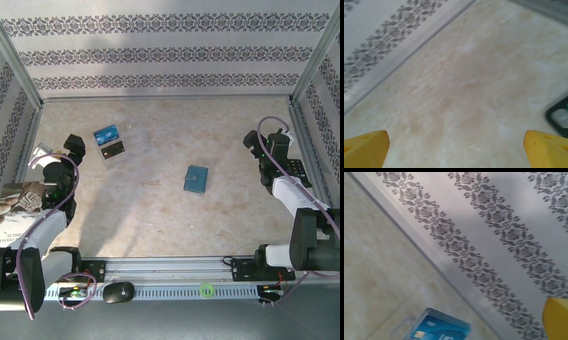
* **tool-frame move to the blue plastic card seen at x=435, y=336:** 0.1 inches to the left, then 5.9 inches down, then 3.9 inches forward
